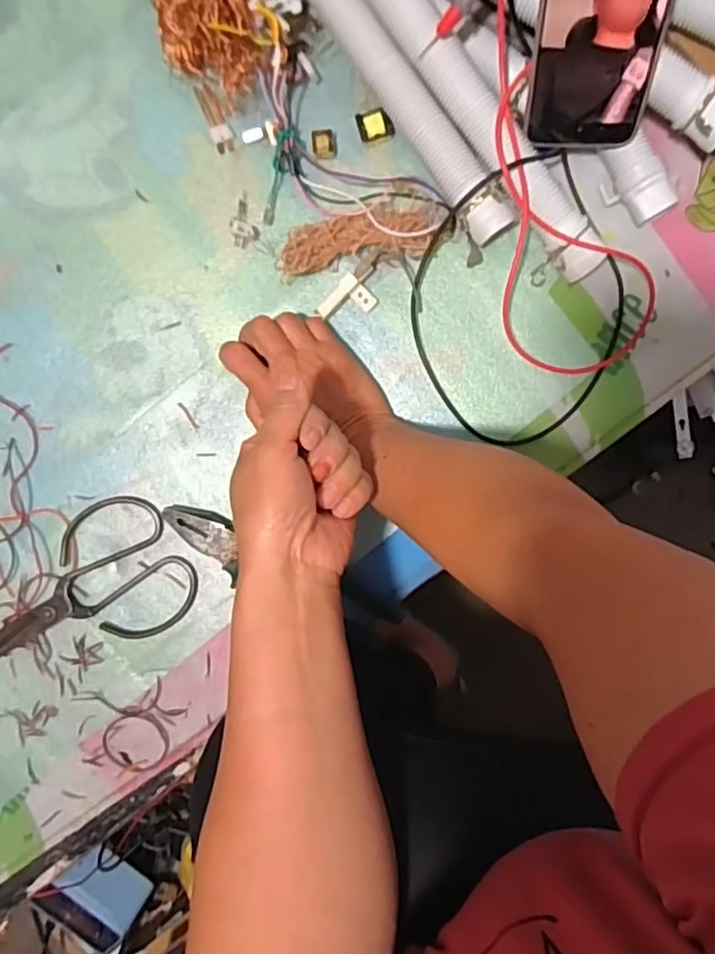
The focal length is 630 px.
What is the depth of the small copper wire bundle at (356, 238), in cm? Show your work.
Edge pixels: (282, 250), (434, 224)
Physical size ≈ 11.5 cm
Apparent size = √((434 − 282)² + (250 − 224)²) = 154 px
Depth = focal length × physical size / apparent size = 630 × 11.5 / 154 = 47.0 cm
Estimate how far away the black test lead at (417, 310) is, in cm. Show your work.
Edge pixels: (464, 194), (568, 419)
Physical size ≈ 18.1 cm
Apparent size = √((568 − 464)² + (419 − 194)²) = 248 px
Depth = focal length × physical size / apparent size = 630 × 18.1 / 248 = 46.0 cm
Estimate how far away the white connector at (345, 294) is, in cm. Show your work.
Edge pixels: (356, 276), (321, 318)
Physical size ≈ 4.1 cm
Apparent size = √((356 − 321)² + (318 − 276)²) = 55 px
Depth = focal length × physical size / apparent size = 630 × 4.1 / 55 = 47.0 cm
